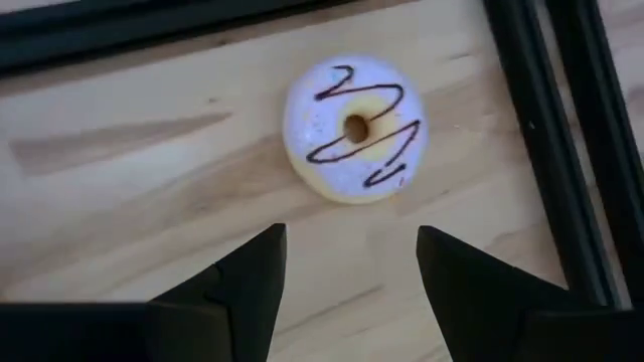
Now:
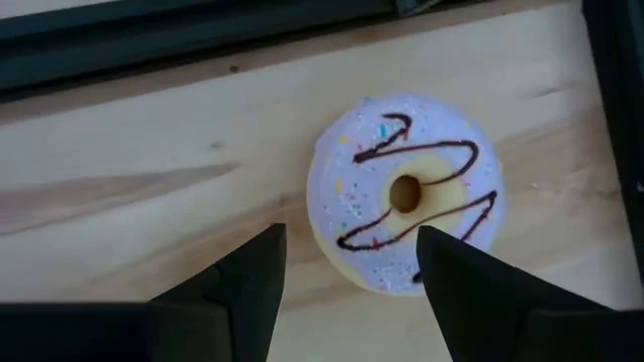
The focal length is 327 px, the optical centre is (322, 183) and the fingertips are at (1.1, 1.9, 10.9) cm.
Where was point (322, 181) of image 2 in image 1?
[293, 116]
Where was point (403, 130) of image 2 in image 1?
[348, 77]
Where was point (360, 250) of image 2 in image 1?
[324, 163]
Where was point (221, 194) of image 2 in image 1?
[219, 136]
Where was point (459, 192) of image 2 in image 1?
[392, 121]
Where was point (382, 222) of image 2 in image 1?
[339, 143]
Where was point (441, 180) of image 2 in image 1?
[379, 114]
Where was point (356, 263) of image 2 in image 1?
[322, 174]
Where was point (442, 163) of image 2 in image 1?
[378, 101]
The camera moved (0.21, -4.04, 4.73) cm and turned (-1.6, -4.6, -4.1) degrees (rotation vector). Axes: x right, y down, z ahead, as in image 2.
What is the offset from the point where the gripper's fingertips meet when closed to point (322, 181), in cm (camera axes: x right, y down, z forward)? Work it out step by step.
Same point in image 1: (293, 116)
Lens distortion: small
With the camera's turn undone = (293, 116) rotated by (1.6, 4.6, 4.1) degrees = (324, 106)
Parallax in y = 106 - 181 = -75 px
Pixels from centre = 106 - 183 = -77 px
Depth = (focal length * move down - pixels from centre * move ahead) / parallax = (327 * (-4.04) - (-77) * 4.73) / (-75) = (-1321.08 - (-364.21)) / (-75) = -956.87 / (-75) = 12.8 cm
Right of the camera = (x - centre x) * depth / focal length = (322 - 322) * 12.8 / 327 = 0.0 cm
Down from the camera = (y - centre y) * depth / focal length = (181 - 183) * 12.8 / 327 = -0.1 cm
Offset = (right, down, depth) - fingertips = (0.0, -0.1, 12.8) - (1.1, 1.9, 10.9) = (-1.1, -2.0, 1.9) cm
If I closed now, would that point be between the fingertips? no
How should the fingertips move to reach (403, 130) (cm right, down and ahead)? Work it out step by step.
Same point in image 1: (348, 77)
Lens distortion: small
With the camera's turn undone = (348, 77) rotated by (1.6, 4.6, 4.1) degrees = (383, 69)
Parallax in y = 69 - 130 = -61 px
Pixels from centre = 69 - 183 = -114 px
Depth = (focal length * move down - pixels from centre * move ahead) / parallax = (327 * (-4.04) - (-114) * 4.73) / (-61) = (-1321.08 - (-539.22)) / (-61) = -781.86 / (-61) = 12.8 cm
Right of the camera = (x - centre x) * depth / focal length = (403 - 322) * 12.8 / 327 = 3.2 cm
Down from the camera = (y - centre y) * depth / focal length = (130 - 183) * 12.8 / 327 = -2.1 cm
Offset = (right, down, depth) - fingertips = (3.2, -2.1, 12.8) - (1.1, 1.9, 10.9) = (2.1, -4.0, 1.9) cm
If I closed now, would that point be between the fingertips? no
